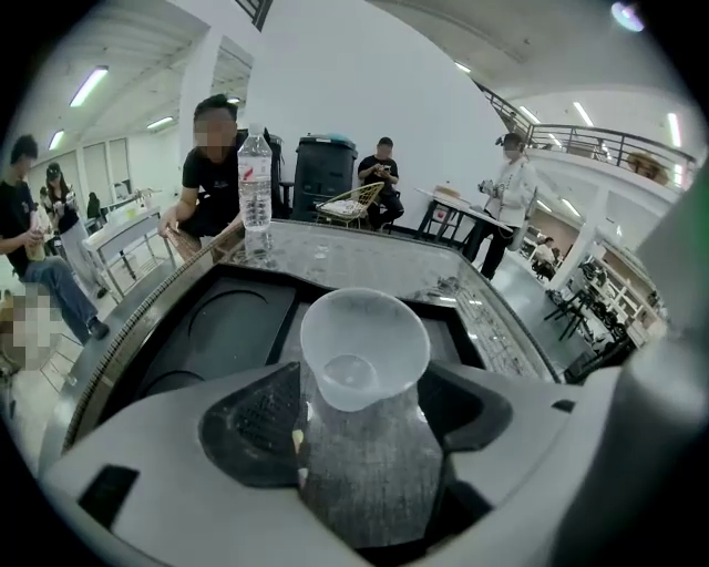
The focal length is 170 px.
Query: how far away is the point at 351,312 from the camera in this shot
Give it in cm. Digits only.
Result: 11.2
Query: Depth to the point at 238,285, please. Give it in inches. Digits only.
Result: 6.5
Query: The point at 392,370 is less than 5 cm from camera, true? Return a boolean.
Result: false
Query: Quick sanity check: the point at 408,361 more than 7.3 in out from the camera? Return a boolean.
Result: false
